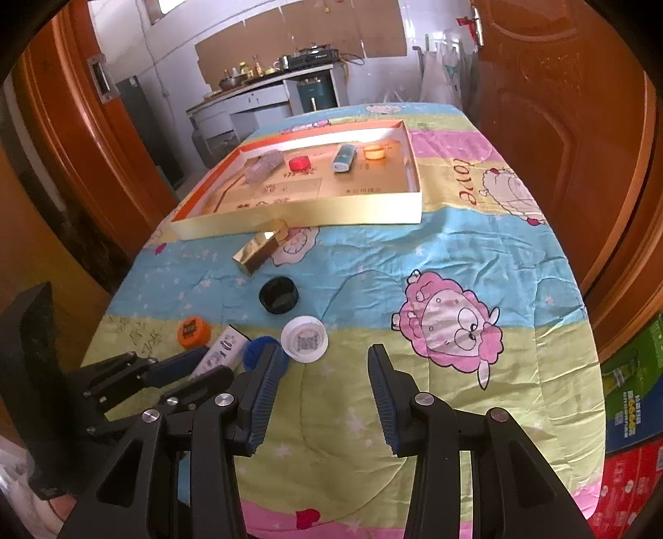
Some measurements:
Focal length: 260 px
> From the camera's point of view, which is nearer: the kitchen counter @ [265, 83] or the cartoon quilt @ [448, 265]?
the cartoon quilt
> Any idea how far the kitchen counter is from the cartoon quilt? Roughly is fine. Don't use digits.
one hundred seventy-nine centimetres
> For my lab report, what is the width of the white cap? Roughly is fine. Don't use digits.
three centimetres
